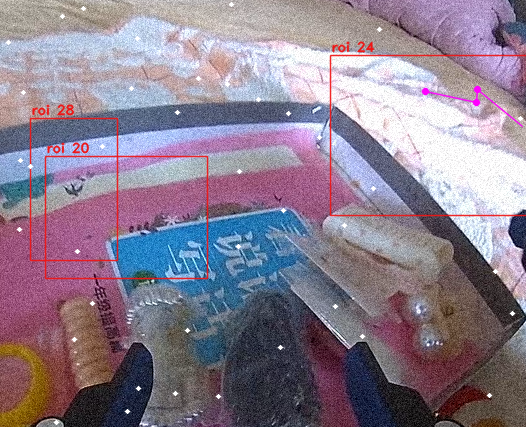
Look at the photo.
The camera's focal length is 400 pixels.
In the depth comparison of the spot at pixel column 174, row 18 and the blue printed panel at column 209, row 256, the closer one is the blue printed panel at column 209, row 256.
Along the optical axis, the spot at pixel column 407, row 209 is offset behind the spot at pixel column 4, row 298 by 11.9 centimeters.
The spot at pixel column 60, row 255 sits 18.5 centimeters from the camera.
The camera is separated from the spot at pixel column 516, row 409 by 18.9 centimeters.
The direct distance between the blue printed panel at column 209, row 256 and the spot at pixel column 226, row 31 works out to 43.1 centimeters.
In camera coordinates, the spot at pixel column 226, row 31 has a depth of 53.1 centimeters.
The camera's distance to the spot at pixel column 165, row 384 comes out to 13.4 centimeters.
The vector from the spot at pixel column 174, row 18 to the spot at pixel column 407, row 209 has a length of 45.2 centimeters.
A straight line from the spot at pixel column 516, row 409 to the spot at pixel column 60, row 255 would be 28.2 centimeters long.
